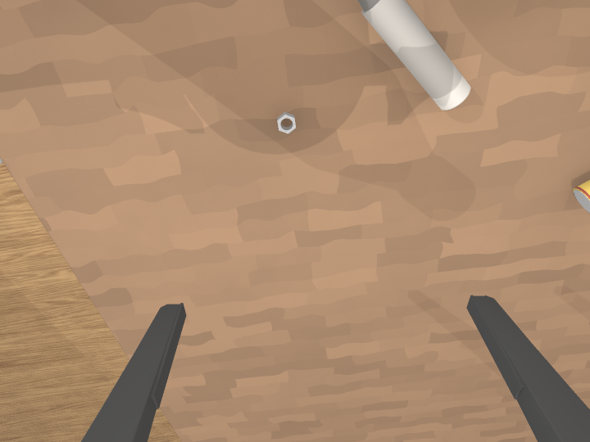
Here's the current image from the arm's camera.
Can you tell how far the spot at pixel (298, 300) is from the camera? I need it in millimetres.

289 mm

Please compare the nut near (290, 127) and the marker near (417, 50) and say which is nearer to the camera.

the marker

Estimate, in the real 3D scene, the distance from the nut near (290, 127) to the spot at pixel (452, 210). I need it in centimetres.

12.3 cm

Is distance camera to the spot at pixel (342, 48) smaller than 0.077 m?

nope

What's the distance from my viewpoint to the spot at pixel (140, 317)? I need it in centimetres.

29.1 cm

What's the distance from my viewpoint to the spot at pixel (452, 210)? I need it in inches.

9.8 in

